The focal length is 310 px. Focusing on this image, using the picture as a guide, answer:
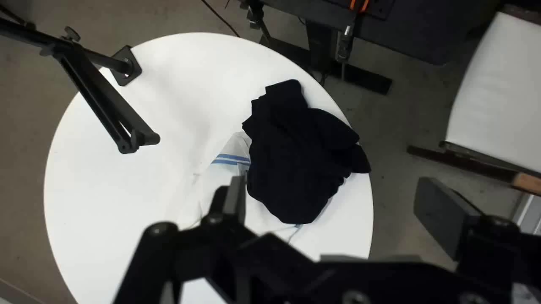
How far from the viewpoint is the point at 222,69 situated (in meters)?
0.789

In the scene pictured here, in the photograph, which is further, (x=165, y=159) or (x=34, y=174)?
(x=34, y=174)

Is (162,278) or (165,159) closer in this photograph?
(162,278)

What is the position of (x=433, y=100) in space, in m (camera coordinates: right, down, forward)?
(0.742, -0.238, 1.414)

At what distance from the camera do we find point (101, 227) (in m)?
0.887

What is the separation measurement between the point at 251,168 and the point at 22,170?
197.7 cm

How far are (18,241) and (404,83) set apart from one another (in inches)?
96.89

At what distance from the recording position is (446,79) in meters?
1.398

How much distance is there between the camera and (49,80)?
187.3 centimetres

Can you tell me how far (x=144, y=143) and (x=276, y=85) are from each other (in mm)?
325

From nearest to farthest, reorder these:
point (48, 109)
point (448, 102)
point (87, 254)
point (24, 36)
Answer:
point (24, 36)
point (87, 254)
point (448, 102)
point (48, 109)

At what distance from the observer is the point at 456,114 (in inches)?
37.58

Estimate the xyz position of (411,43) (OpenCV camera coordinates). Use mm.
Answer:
(255, -199, 563)

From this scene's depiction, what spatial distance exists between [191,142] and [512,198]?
1460 mm

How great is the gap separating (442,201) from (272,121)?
0.552m

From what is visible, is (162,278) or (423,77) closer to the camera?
(162,278)

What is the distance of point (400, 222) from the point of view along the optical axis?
4.877ft

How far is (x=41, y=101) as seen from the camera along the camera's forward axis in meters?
1.891

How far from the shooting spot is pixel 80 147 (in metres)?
0.889

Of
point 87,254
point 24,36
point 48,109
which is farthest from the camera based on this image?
point 48,109

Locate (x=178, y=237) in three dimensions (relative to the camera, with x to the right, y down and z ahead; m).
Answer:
(-0.032, 0.029, 0.107)

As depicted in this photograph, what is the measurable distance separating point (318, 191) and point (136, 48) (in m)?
0.614

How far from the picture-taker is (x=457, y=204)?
12.9cm
